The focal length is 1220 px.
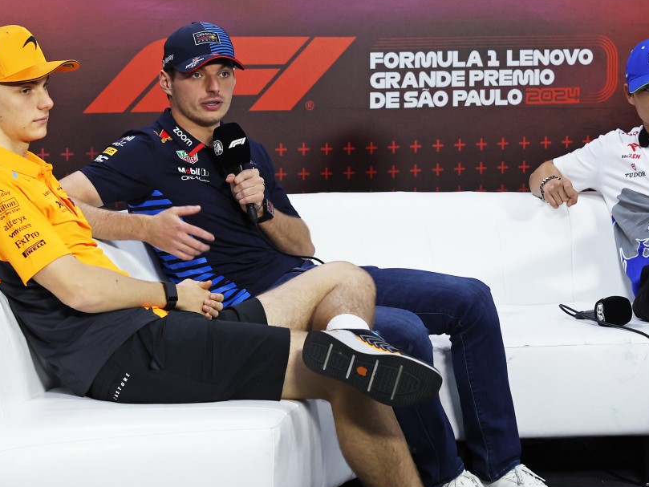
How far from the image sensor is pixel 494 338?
2.95 meters

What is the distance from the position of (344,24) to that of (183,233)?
1.70 m

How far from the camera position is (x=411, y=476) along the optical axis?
243cm

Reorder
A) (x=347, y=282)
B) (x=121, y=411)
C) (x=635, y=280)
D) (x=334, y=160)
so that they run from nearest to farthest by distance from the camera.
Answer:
(x=121, y=411)
(x=347, y=282)
(x=635, y=280)
(x=334, y=160)

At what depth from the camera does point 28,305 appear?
2.49 metres

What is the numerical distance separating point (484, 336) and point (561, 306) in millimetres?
566

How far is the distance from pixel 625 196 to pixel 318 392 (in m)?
1.49

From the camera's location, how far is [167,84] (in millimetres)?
3133

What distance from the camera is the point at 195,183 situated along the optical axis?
121 inches

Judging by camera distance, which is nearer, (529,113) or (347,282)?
(347,282)

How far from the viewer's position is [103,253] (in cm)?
270

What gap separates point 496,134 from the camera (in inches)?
174

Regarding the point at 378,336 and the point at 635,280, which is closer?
the point at 378,336

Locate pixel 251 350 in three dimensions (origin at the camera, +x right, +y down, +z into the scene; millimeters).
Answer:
(-143, 211, 2426)

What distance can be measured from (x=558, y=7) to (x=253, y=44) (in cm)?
110

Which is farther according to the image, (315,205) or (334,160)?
(334,160)

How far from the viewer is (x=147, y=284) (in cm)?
253

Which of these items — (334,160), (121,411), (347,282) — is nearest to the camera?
(121,411)

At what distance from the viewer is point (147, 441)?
7.36 feet

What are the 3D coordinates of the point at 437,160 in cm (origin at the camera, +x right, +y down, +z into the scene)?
(41, -30, 442)

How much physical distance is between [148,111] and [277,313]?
5.93ft

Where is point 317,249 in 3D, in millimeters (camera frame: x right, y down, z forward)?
(-20, 19, 3573)

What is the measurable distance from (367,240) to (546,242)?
54 cm
